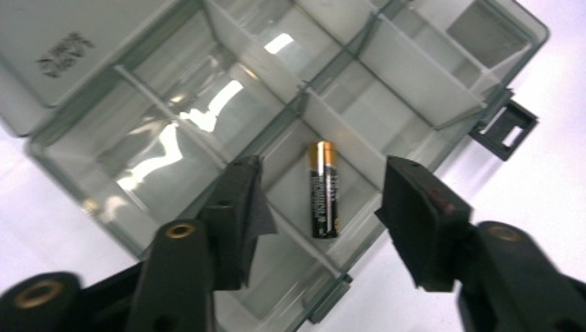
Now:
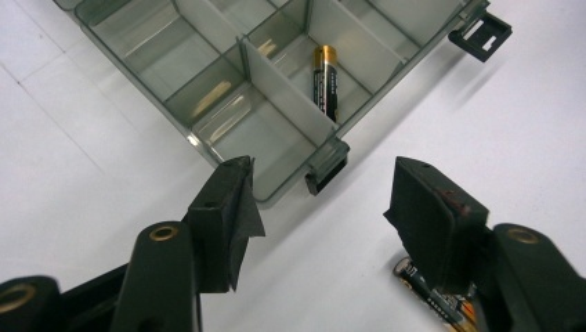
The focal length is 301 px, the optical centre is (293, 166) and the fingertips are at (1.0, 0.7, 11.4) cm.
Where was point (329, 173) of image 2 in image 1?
[326, 294]
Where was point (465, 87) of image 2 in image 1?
[479, 171]
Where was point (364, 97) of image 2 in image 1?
[367, 190]
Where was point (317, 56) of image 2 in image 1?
[313, 153]
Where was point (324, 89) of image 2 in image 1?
[323, 197]
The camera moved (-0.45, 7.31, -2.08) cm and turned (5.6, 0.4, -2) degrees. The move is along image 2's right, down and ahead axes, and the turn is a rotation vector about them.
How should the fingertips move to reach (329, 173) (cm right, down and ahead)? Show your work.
In image 1: (326, 294)
Lens distortion: small
Without the rotation = (326, 294) rotated by (-5.6, -0.4, 2) degrees = (320, 331)
Shift in y = 331 - 173 = 158 px
Pixels from centre = 331 - 166 = 165 px
Depth = (focal length × move down - pixels from centre × move ahead) / shift = (301 × 7.31 - 165 × (-2.08)) / 158 = (2200.31 - (-343.2)) / 158 = 2543.51 / 158 = 16.1 cm
Right of the camera = (x - centre x) × depth / focal length = (329 - 293) × 16.1 / 301 = 1.9 cm
Down from the camera = (y - centre y) × depth / focal length = (173 - 166) × 16.1 / 301 = 0.4 cm
Offset = (right, down, depth) - fingertips = (1.9, 0.4, 16.1) - (1.0, 0.7, 11.4) = (0.9, -0.3, 4.7) cm
Would the fingertips close on that exact spot? no
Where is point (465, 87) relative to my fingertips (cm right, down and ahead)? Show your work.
In image 1: (479, 171)
Lens distortion: small
Without the rotation = (479, 171) rotated by (-5.6, -0.4, 2) degrees = (477, 207)
Shift in y = 207 - 87 = 120 px
Pixels from centre = 207 - 166 = 41 px
Depth = (focal length × move down - pixels from centre × move ahead) / shift = (301 × 7.31 - 41 × (-2.08)) / 120 = (2200.31 - (-85.28)) / 120 = 2285.59 / 120 = 19.0 cm
Right of the camera = (x - centre x) × depth / focal length = (465 - 293) × 19.0 / 301 = 10.9 cm
Down from the camera = (y - centre y) × depth / focal length = (87 - 166) × 19.0 / 301 = -5.0 cm
Offset = (right, down, depth) - fingertips = (10.9, -5.0, 19.0) - (1.0, 0.7, 11.4) = (9.9, -5.7, 7.6) cm
Would the fingertips close on that exact spot? no
